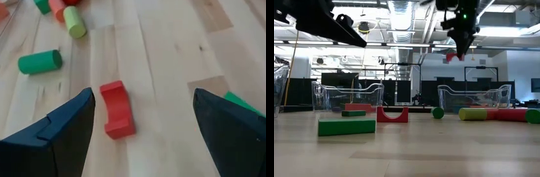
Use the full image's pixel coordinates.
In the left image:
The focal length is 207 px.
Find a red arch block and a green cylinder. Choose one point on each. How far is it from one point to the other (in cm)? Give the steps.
Red arch block: at (117, 109), depth ≈ 25.4 cm
Green cylinder: at (39, 62), depth ≈ 31.8 cm
Gap in the image plane ≈ 13.7 cm
Depth gap = 31.8 - 25.4 = 6.4 cm
Straight-line distance = √(gap in the image plane² + depth gap²) = √(13.7² + 6.4²) = 15.1 cm
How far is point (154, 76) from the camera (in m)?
0.28
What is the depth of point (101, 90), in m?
0.26
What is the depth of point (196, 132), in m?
0.23
